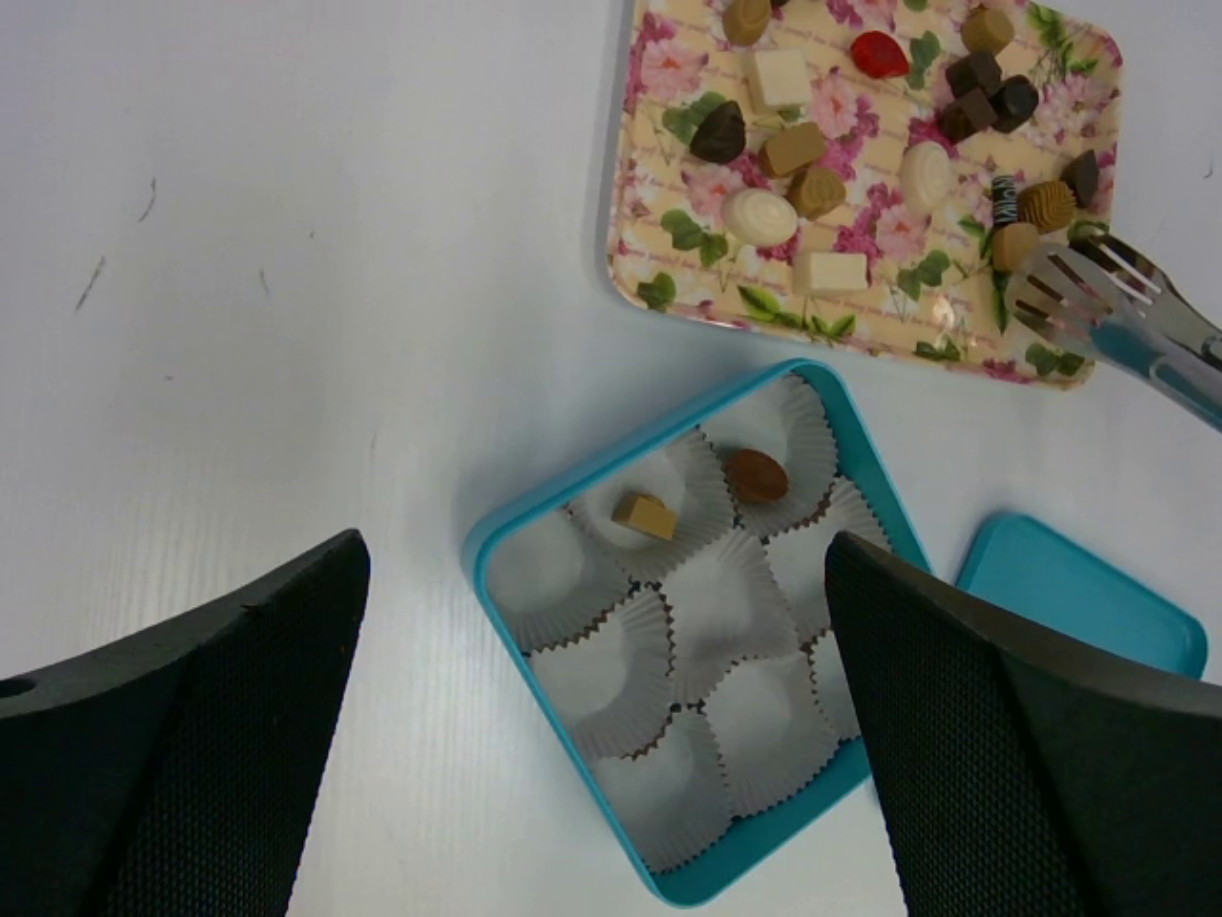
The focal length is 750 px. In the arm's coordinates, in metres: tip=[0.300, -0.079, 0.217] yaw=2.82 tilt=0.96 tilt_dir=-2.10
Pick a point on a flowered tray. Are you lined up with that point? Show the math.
Flowered tray: at (930, 306)
Going straight down, the gripper lands at: (490, 527)
Offset right in the image ≈ 0.242 m
Offset up in the image ≈ 0.115 m
Image right, in the arm's axes = (cos(yaw), sin(yaw)) = (cos(2.82), sin(2.82)) = (-0.949, 0.316)
Image up, in the arm's axes = (-sin(yaw), cos(yaw)) = (-0.316, -0.949)
Move = offset right · image right + offset up · image up = 0.242 · (-0.949, 0.316) + 0.115 · (-0.316, -0.949) = (-0.266, -0.033) m
Goal = tip + move = (0.300, -0.079) + (-0.266, -0.033) = (0.034, -0.112) m
Length of the move = √((-0.266)² + (-0.033)²) = 0.268 m
Lined up (within 0.02 m)? 0.268 ≥ 0.02, so no
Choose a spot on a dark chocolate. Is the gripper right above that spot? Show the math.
Dark chocolate: at (978, 71)
Going straight down, the gripper lands at: (490, 527)
Offset right in the image ≈ 0.259 m
Offset up in the image ≈ 0.238 m
Image right, in the arm's axes = (cos(yaw), sin(yaw)) = (cos(2.82), sin(2.82)) = (-0.949, 0.316)
Image up, in the arm's axes = (-sin(yaw), cos(yaw)) = (-0.316, -0.949)
Move = offset right · image right + offset up · image up = 0.259 · (-0.949, 0.316) + 0.238 · (-0.316, -0.949) = (-0.321, -0.144) m
Goal = tip + move = (0.300, -0.079) + (-0.321, -0.144) = (-0.021, -0.223) m
Length of the move = √((-0.321)² + (-0.144)²) = 0.352 m
Lined up (within 0.02 m)? 0.352 ≥ 0.02, so no
